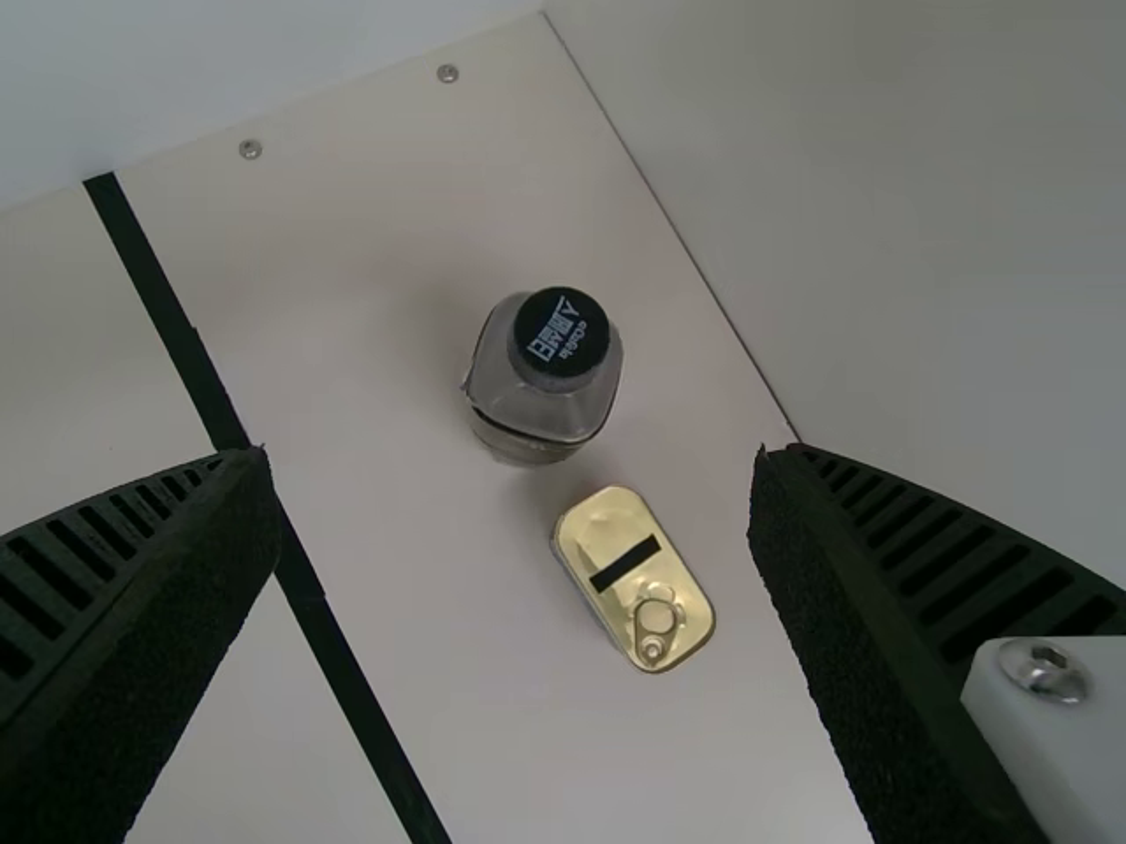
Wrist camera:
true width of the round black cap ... 0.04 m
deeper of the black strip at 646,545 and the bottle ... The black strip
